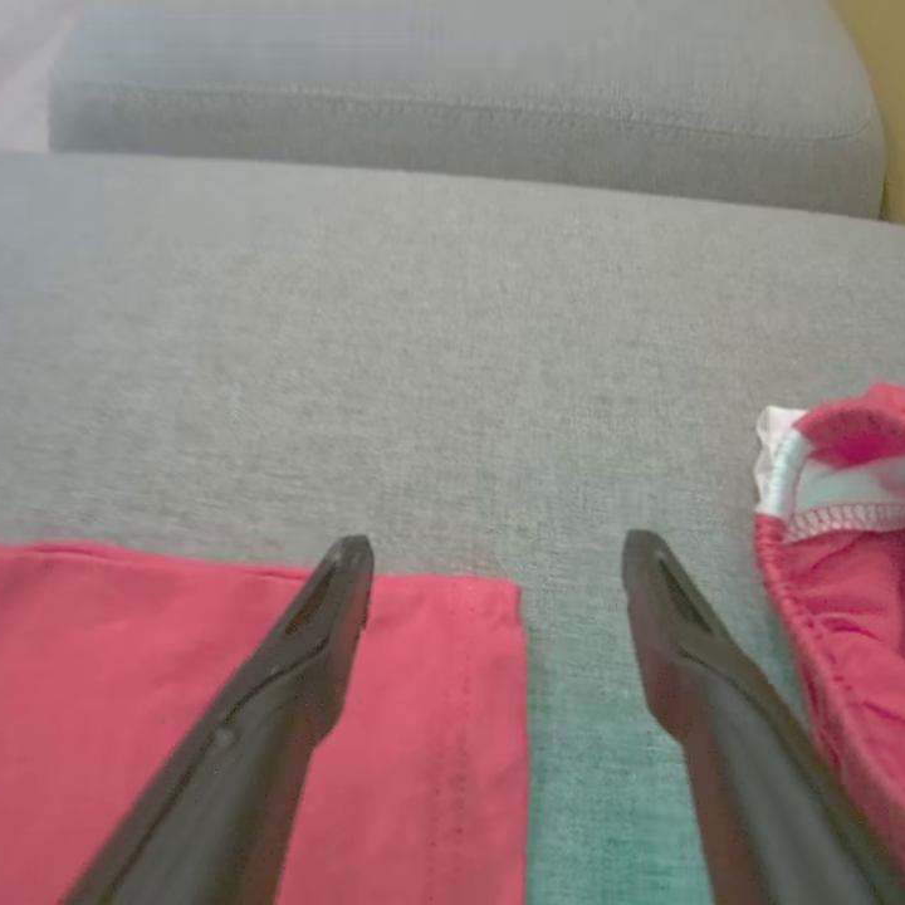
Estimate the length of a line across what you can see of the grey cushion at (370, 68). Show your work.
Actual span ≈ 50.2 cm
Opposite edges: (70, 43), (876, 111)
Apparent span = √((876 − 70)² + (111 − 43)²) = 809 px
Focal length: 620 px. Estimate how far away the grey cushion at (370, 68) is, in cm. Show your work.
Distance from the camera = focal length × actual span ÷ apparent span = 620 × 50.2 ÷ 809 = 38.5 cm
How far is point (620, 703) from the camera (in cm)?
13.3
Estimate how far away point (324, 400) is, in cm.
17.0
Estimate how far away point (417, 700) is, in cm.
12.6
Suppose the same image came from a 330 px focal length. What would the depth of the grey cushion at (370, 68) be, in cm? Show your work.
Distance from the camera = focal length × actual span ÷ apparent span = 330 × 50.2 ÷ 809 = 20.5 cm
